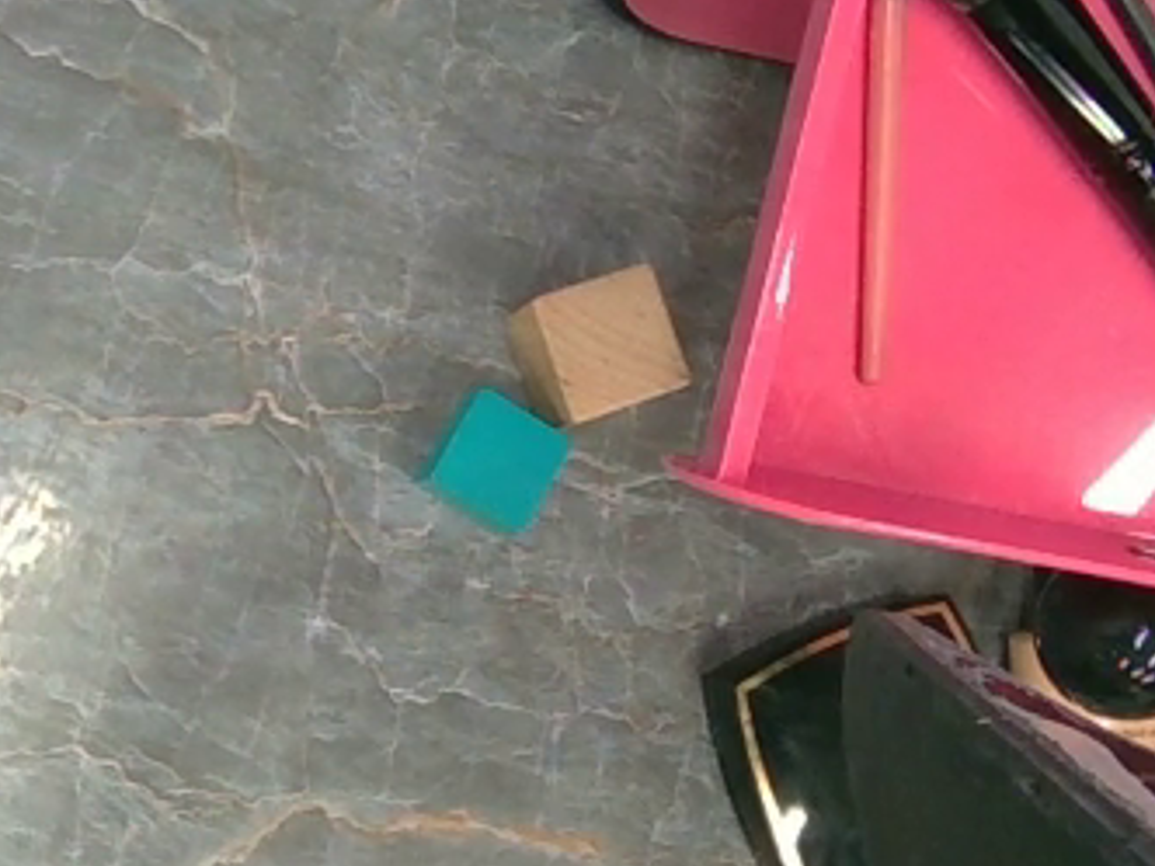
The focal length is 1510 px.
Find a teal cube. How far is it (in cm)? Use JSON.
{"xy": [495, 464], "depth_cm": 34.2}
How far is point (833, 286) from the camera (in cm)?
26.6
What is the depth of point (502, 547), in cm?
36.3
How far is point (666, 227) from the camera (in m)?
0.376
